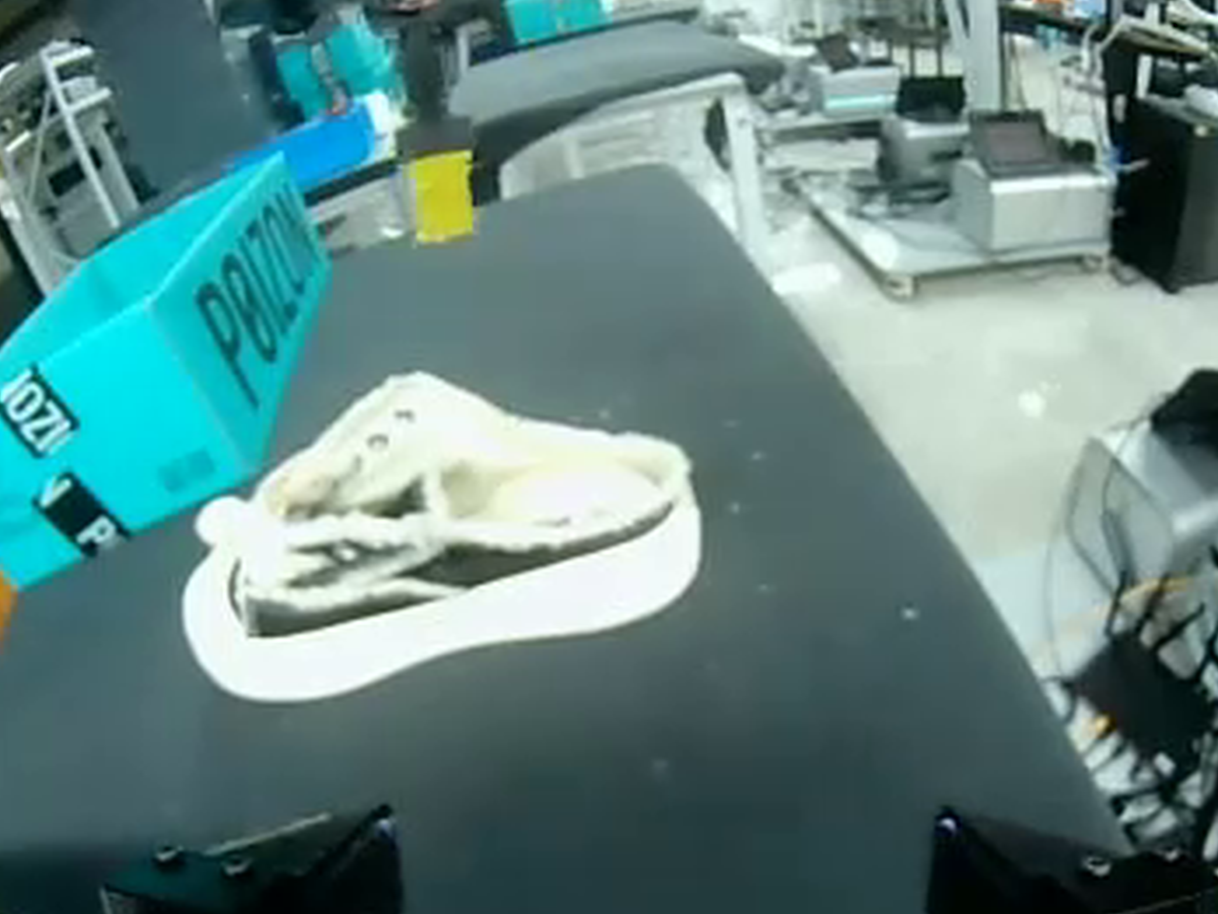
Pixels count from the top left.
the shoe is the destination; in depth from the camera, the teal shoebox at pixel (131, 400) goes closer
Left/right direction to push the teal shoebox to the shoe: right.
